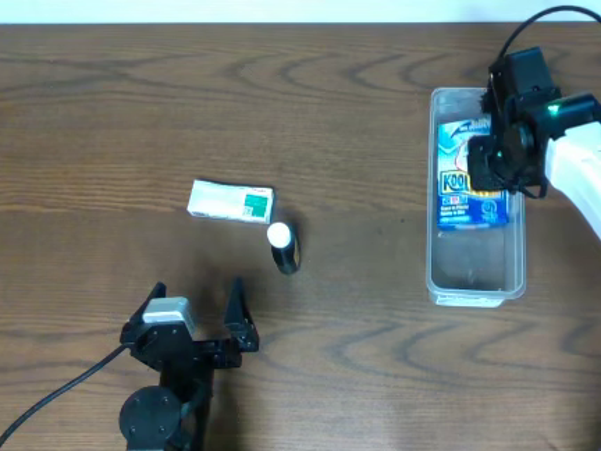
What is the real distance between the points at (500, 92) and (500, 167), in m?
0.10
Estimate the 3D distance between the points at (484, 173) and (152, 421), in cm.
47.3
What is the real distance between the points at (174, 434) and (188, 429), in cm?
2.6
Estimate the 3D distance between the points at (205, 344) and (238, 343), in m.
0.04
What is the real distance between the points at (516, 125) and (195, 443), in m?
0.46
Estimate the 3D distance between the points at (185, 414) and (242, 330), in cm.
12.5
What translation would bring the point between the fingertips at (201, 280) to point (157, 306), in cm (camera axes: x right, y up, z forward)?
-5.1, -3.1, -0.1
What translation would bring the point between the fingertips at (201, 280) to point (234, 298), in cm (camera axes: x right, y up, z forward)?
4.8, -1.9, -3.8
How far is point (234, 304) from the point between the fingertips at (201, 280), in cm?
7.1
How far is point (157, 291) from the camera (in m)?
0.75
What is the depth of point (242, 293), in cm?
75.0
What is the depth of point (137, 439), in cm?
57.9
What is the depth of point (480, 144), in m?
0.79
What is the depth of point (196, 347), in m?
0.69
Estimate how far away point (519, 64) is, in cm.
67.6
